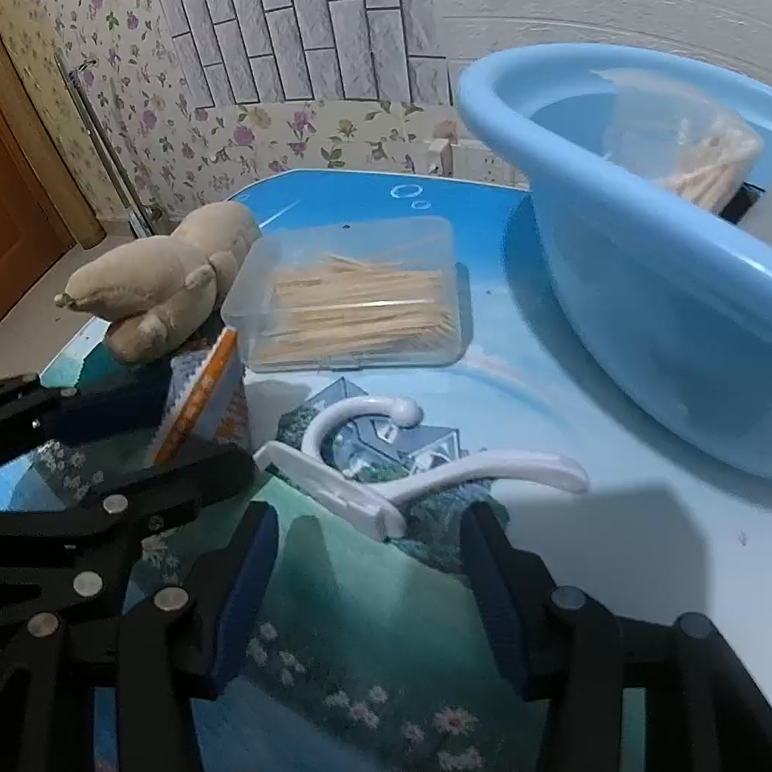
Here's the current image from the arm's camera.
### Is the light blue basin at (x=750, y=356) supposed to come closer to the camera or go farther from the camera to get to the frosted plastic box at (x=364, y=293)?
farther

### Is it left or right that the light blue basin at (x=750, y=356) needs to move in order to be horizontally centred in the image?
left

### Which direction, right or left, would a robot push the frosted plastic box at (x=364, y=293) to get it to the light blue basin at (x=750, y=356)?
right

